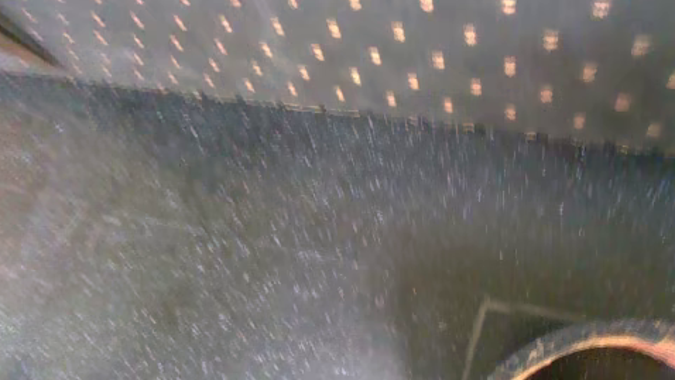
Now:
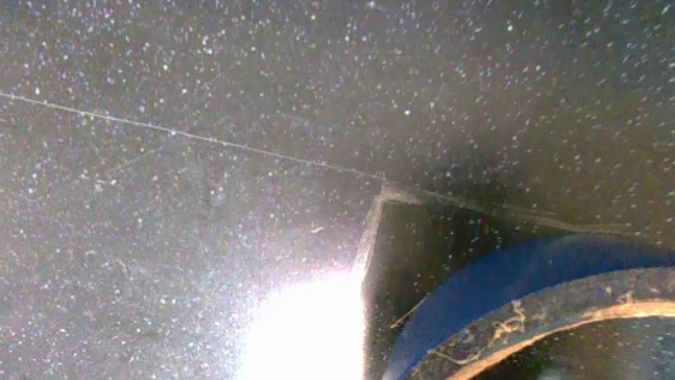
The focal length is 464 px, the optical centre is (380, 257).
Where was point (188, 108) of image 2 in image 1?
[373, 256]
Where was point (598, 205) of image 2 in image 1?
[639, 321]
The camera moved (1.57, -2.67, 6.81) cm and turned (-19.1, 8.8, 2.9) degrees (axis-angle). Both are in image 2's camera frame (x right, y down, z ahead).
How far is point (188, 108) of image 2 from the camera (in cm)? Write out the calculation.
Same point in image 1: (373, 256)
Lens distortion: small
Corrected for the turn = (373, 256) rotated by (19.1, -8.8, -2.9) degrees = (294, 96)
Shift in x = 294 - 188 = 106 px
Pixels from centre = 294 - 380 = -86 px
Depth = (focal length × move right - pixels from centre × move ahead) / shift = (464 × 1.57 - (-86) × 6.81) / 106 = (728.48 - (-585.66)) / 106 = 1314.14 / 106 = 12.4 cm
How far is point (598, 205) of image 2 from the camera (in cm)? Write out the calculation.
Same point in image 1: (639, 321)
Lens distortion: small
Corrected for the turn = (639, 321) rotated by (19.1, -8.8, -2.9) degrees = (554, 155)
Shift in y = 155 - 205 = -50 px
Pixels from centre = 155 - 257 = -102 px
Depth = (focal length × move down - pixels from centre × move ahead) / shift = (464 × (-2.67) - (-102) × 6.81) / (-50) = (-1238.88 - (-694.62)) / (-50) = -544.26 / (-50) = 10.9 cm
